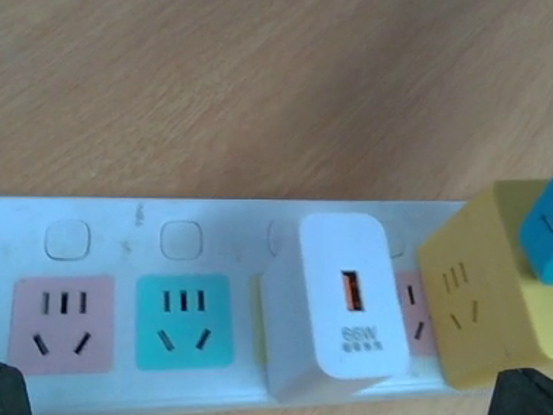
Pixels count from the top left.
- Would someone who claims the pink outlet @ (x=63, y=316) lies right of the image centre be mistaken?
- yes
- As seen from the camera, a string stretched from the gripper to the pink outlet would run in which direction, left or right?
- left
